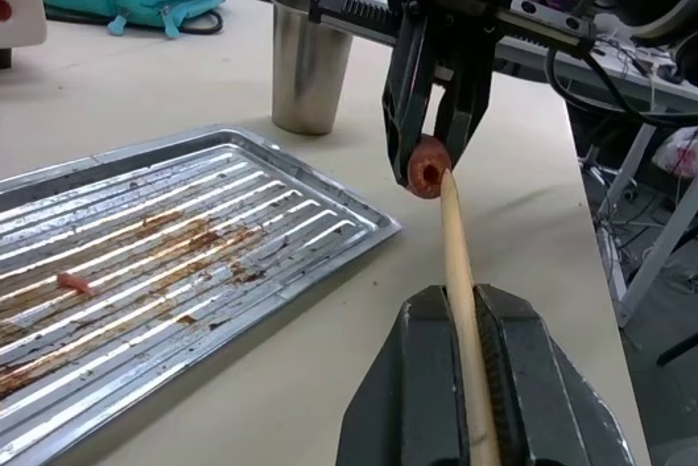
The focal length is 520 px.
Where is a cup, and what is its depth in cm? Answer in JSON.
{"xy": [310, 62], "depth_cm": 37.4}
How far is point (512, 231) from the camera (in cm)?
34.1
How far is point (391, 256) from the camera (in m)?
0.27
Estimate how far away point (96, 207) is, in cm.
25.2
